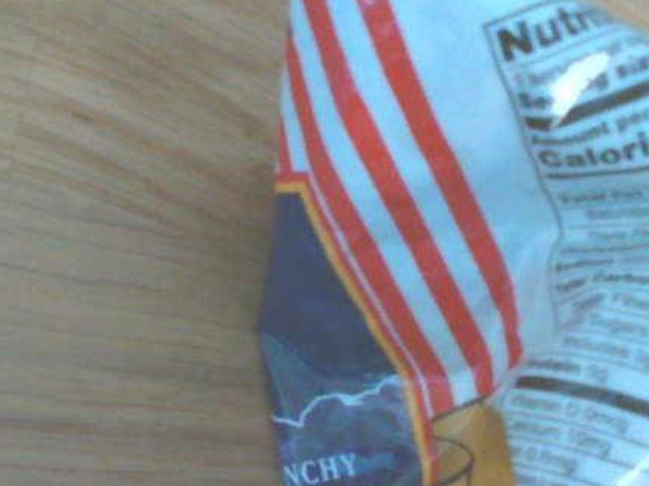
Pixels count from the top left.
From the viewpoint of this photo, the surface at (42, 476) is one hundred forty-two millimetres away.
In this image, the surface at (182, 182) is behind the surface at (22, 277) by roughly twenty-two millimetres.
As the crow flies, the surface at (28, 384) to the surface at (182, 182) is forty-six millimetres.
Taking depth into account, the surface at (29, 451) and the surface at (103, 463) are twelve millimetres apart.
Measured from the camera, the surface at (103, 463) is one hundred forty-eight millimetres away.
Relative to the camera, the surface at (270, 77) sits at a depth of one hundred eighty-six millimetres.
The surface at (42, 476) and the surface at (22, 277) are thirty-one millimetres apart.
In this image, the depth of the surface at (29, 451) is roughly one hundred forty-one millimetres.
